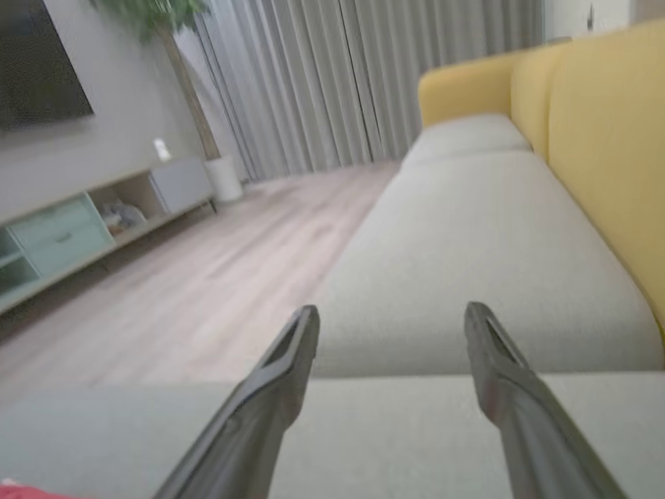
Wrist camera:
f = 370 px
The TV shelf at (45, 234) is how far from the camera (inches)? It's about 79.1 in away.
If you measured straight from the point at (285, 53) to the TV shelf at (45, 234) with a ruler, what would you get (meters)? Roughly 2.459 m.
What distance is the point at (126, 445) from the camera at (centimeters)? Depth: 41.9 cm.
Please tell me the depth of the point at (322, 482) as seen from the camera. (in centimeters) 29.5 cm or so.
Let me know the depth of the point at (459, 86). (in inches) Looks like 93.8 in.
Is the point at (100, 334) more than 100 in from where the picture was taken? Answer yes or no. no
